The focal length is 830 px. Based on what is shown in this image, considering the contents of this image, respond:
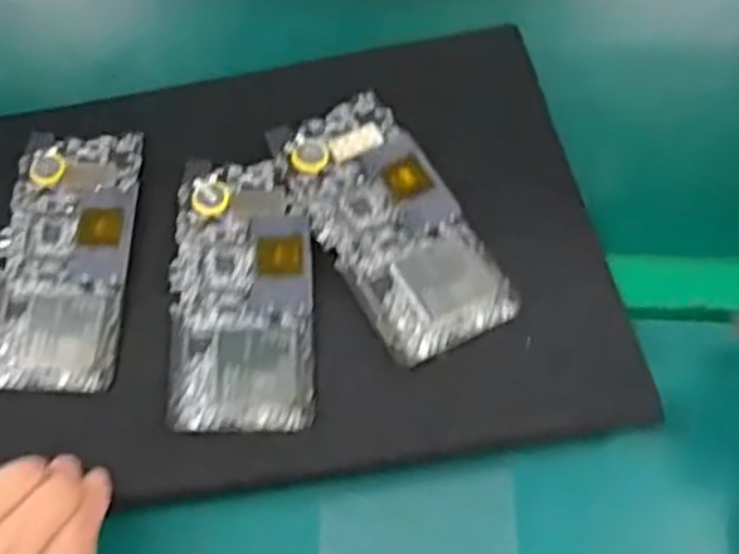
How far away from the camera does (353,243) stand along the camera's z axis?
1.455 feet

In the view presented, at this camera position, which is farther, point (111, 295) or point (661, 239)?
point (661, 239)

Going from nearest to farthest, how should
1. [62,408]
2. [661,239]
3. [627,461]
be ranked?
[62,408] → [627,461] → [661,239]

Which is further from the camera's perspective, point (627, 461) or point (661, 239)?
point (661, 239)

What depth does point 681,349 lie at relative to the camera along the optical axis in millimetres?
443

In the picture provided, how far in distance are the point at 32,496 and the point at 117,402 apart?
0.276 feet

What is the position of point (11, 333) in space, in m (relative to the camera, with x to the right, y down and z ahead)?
(-0.192, 0.030, 0.419)

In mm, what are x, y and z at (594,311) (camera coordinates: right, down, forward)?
(108, 18, 435)

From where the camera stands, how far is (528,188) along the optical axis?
0.466 meters

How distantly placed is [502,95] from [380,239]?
0.117 meters

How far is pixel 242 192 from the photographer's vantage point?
455 millimetres

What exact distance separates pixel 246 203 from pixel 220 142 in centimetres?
4.3

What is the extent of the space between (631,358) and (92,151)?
30.8cm

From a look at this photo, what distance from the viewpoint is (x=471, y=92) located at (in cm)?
49.2

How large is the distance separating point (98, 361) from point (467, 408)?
18.8cm

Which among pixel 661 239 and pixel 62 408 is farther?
pixel 661 239

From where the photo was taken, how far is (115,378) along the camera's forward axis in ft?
1.355

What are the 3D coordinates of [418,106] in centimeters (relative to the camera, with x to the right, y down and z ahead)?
(2.4, -9.7, 48.6)

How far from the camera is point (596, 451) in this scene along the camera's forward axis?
1.497 feet

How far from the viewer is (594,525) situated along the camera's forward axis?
452 millimetres

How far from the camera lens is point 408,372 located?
0.418 metres

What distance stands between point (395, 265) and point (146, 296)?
0.434 ft

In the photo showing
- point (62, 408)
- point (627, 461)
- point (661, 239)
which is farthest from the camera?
point (661, 239)
